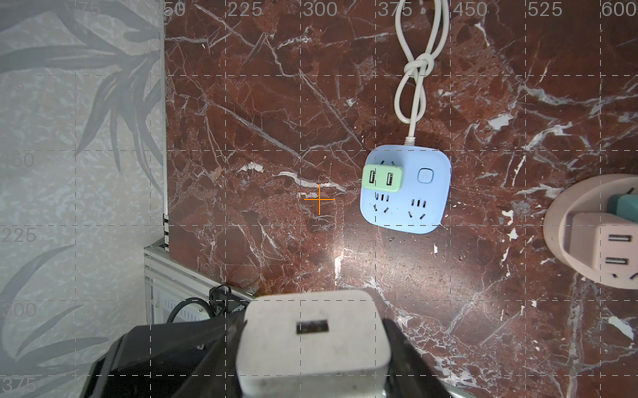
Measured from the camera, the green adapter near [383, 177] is 23.8 cm away.
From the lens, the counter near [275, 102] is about 35.5 cm away.
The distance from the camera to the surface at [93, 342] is 49.6 cm.
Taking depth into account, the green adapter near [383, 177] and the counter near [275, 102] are 21.4 cm apart.
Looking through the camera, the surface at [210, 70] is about 39.2 cm away.
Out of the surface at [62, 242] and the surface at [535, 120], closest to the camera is the surface at [535, 120].
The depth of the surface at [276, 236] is 39.6 cm.
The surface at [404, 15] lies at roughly 27.0 cm from the camera.
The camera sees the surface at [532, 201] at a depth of 25.3 cm.
